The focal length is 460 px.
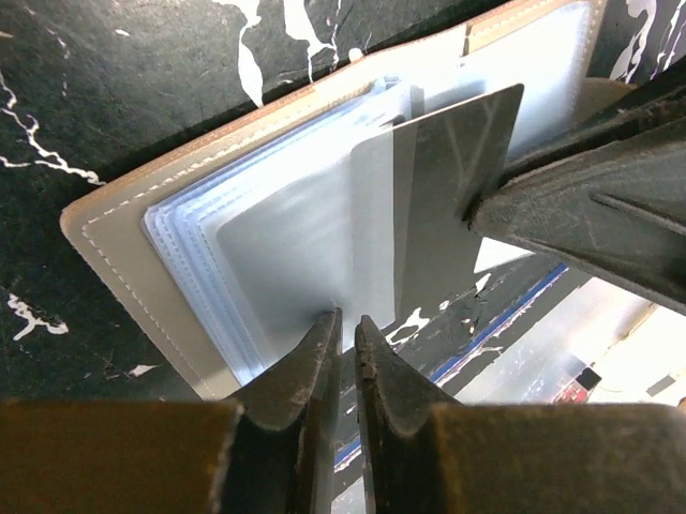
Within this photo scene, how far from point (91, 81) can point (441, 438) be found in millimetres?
80

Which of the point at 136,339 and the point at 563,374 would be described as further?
the point at 563,374

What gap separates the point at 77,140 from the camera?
0.273 feet

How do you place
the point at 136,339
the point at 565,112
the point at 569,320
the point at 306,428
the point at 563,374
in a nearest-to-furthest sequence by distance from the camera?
the point at 306,428 → the point at 136,339 → the point at 565,112 → the point at 569,320 → the point at 563,374

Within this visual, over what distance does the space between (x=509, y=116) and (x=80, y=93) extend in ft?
0.378

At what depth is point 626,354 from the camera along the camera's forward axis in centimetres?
70.2

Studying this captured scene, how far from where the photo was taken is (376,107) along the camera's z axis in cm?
11.0

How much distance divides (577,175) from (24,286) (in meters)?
0.136

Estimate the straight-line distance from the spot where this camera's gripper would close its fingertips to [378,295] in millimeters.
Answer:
16

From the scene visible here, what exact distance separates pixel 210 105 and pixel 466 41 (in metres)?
0.068

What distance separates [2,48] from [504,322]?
28.3 centimetres

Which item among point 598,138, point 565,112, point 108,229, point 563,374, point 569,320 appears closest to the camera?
point 108,229

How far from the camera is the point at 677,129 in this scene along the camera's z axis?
0.119 metres

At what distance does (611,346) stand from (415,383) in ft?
2.503

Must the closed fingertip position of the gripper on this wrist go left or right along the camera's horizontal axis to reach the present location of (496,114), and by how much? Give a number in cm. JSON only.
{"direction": "right", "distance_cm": 4.5}

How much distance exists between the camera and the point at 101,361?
116 mm

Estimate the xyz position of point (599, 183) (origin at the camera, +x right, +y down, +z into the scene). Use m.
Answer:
(0.072, -0.020, 0.127)

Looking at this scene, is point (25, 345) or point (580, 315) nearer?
point (25, 345)

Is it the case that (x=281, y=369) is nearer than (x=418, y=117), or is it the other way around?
(x=281, y=369)

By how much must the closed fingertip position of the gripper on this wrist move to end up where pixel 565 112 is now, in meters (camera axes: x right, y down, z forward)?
(0.078, -0.070, 0.013)

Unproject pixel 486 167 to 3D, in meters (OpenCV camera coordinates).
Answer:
(0.046, -0.029, 0.148)

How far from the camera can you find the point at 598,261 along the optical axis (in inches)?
5.60

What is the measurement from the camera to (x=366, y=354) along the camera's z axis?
4.19 inches

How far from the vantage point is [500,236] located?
0.474ft

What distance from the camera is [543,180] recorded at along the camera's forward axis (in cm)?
13.3

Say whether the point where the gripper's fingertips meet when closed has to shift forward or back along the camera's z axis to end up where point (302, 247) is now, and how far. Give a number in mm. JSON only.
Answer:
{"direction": "back", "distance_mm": 27}

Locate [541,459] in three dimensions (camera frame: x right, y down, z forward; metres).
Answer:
(0.013, 0.014, 0.031)
